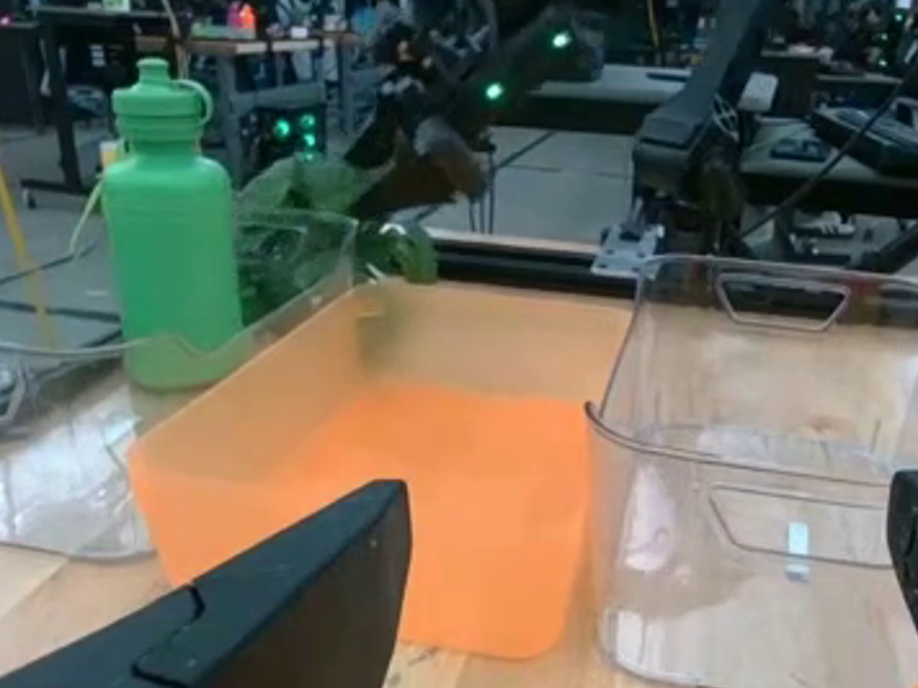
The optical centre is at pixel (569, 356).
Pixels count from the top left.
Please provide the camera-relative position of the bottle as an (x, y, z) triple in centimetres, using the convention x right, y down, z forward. [-23.4, -8.3, 48.6]
